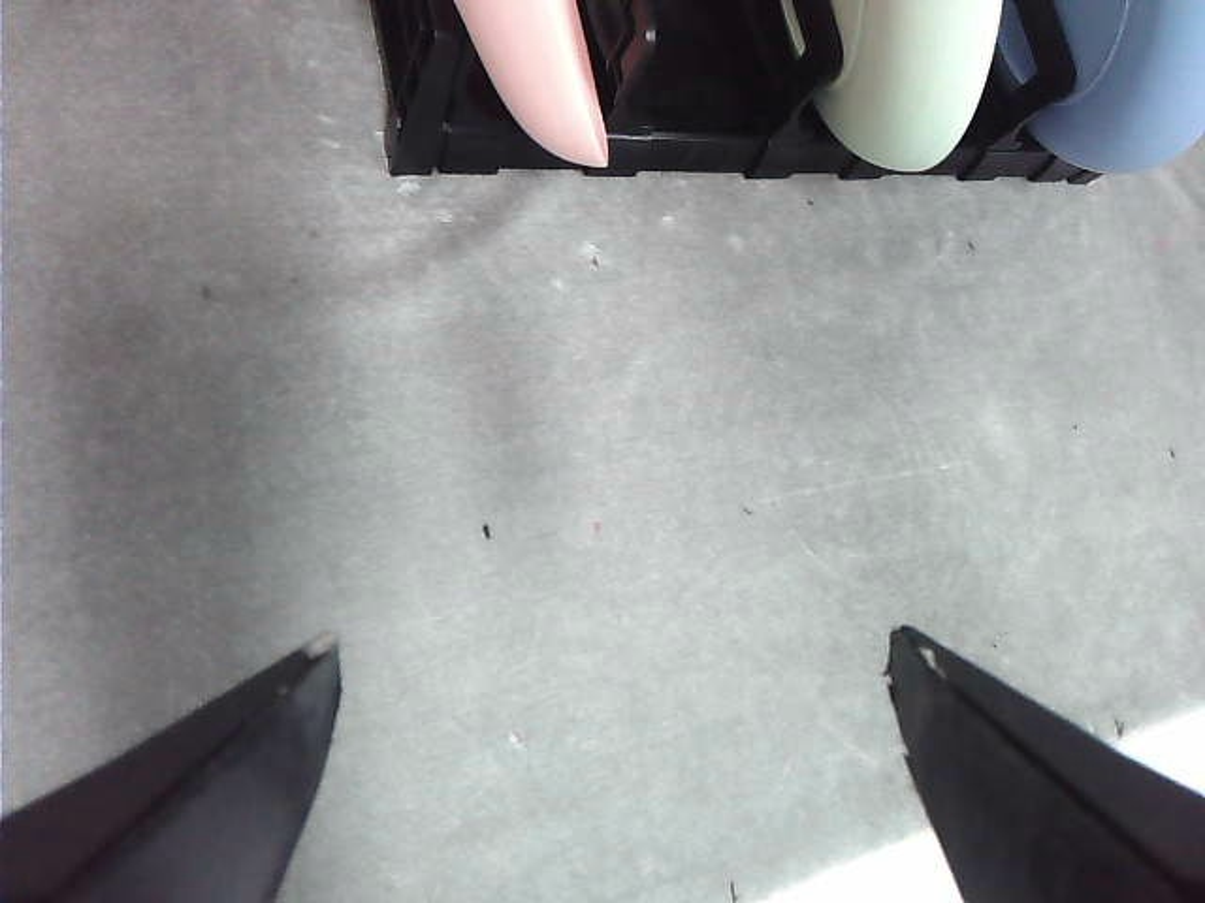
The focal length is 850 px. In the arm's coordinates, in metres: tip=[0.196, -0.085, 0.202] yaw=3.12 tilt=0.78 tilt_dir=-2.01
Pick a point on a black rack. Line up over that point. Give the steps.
Black rack: at (705, 89)
Going straight down, the gripper lands at: (414, 716)
Gap right in the image ≈ 0.106 m
Gap up in the image ≈ 0.273 m
Image right, in the arm's axes = (cos(yaw), sin(yaw)) = (cos(3.12), sin(3.12)) = (-1.000, 0.022)
Image up, in the arm's axes = (-sin(yaw), cos(yaw)) = (-0.022, -1.000)
Move = gap right · image right + gap up · image up = 0.106 · (-1.000, 0.022) + 0.273 · (-0.022, -1.000) = (-0.112, -0.271) m
New position = tip + move = (0.196, -0.085) + (-0.112, -0.271) = (0.084, -0.356) m
Length of the move = √((-0.112)² + (-0.271)²) = 0.293 m
Lined up before moving (within 0.02 m)? 0.293 ≥ 0.02, so no
